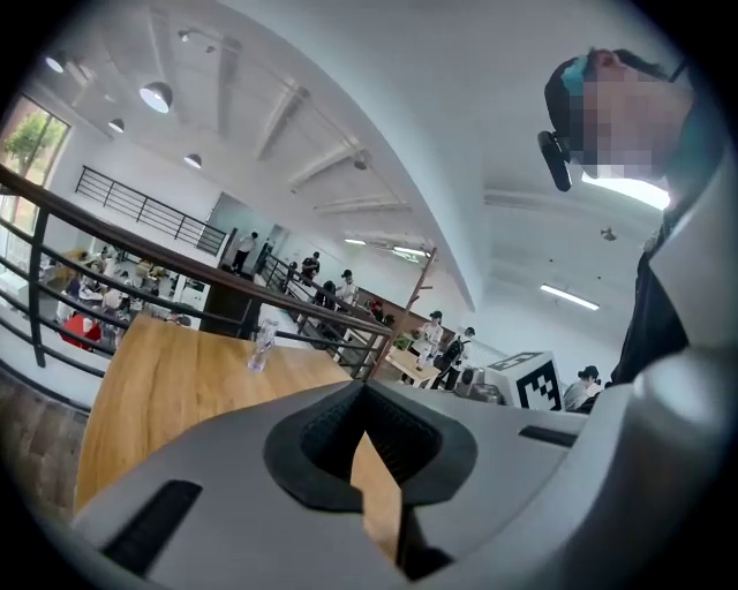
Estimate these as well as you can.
(1) Tell me the distance from the viewpoint to point column 321, row 240.
A. 624cm
B. 3002cm
C. 1368cm
Solution: A.
(2) Tell me the distance from the viewpoint to point column 468, row 297.
A. 588cm
B. 326cm
Solution: B.
(3) Tell me the distance from the viewpoint to point column 344, row 202.
A. 997cm
B. 475cm
Solution: B.
(4) Tell me the distance from the viewpoint to point column 224, row 247.
A. 390cm
B. 183cm
C. 832cm
Solution: A.
(5) Tell me the distance from the viewpoint to point column 209, row 220.
A. 917cm
B. 1926cm
C. 208cm
D. 436cm
Solution: D.
